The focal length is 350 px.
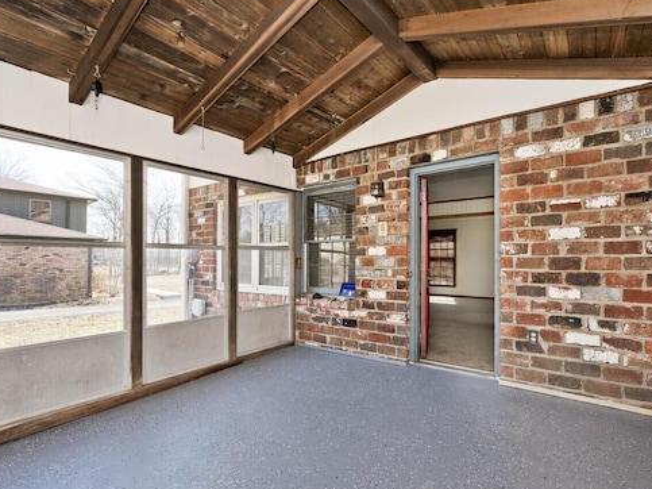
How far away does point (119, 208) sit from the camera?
3148 millimetres

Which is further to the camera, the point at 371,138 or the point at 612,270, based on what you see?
the point at 371,138

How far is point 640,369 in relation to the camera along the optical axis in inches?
98.4

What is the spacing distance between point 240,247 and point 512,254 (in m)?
2.93

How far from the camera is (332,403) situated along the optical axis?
286 centimetres

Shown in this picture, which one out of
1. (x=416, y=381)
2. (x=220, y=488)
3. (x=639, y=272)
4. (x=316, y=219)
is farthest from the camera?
(x=316, y=219)

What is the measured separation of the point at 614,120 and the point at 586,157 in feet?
1.06

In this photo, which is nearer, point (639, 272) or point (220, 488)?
point (220, 488)

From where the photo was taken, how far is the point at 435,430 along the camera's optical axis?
2364 mm

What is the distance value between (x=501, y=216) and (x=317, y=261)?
247 cm

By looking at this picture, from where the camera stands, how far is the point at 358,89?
145 inches

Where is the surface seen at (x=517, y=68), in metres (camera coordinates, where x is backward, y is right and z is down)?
(-2.99, 1.69, -1.53)

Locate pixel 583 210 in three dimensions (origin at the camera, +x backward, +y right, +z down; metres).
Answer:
(-2.77, 2.16, -0.28)

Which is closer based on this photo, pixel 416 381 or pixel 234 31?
pixel 234 31

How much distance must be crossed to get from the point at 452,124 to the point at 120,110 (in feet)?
9.95

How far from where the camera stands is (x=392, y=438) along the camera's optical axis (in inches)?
89.7

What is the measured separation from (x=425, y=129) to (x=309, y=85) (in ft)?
4.17

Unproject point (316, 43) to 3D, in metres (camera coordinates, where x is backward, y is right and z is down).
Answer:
(-2.94, -0.06, -1.64)

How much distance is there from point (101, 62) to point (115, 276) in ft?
5.38

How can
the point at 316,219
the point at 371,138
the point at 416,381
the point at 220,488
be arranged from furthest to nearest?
the point at 316,219, the point at 371,138, the point at 416,381, the point at 220,488

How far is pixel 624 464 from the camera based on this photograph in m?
1.88

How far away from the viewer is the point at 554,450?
205 cm

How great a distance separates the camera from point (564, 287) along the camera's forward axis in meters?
2.83
